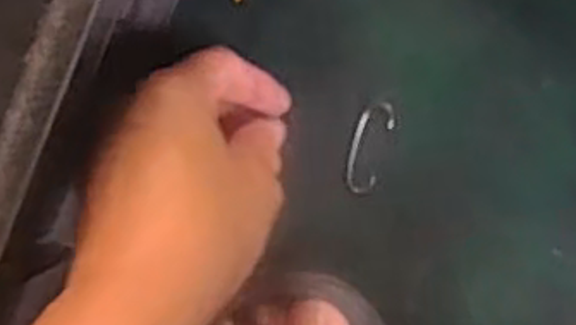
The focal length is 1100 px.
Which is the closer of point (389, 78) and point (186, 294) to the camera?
point (186, 294)

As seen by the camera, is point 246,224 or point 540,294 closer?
point 246,224

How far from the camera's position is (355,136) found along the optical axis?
0.430 meters

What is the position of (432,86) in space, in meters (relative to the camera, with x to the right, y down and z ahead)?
(0.056, -0.029, 0.426)

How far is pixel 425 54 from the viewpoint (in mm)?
426

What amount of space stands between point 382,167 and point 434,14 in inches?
2.48

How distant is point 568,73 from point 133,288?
194 mm

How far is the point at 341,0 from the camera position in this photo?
0.432 metres

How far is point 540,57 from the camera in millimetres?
417

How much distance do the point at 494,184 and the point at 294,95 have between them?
8.5cm

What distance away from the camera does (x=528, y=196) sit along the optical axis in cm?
42.5

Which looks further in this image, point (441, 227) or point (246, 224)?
point (441, 227)

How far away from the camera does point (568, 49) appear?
1.358 feet

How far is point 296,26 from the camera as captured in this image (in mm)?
432

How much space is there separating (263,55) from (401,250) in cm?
9.3

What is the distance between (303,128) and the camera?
0.431 metres

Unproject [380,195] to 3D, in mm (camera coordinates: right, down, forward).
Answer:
(36, 13, 430)

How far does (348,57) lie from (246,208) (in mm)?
104

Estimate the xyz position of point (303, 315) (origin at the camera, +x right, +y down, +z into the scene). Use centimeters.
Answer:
(0.6, 5.6, 40.1)

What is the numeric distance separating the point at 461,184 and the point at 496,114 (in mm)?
31

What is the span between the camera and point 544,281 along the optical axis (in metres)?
0.427
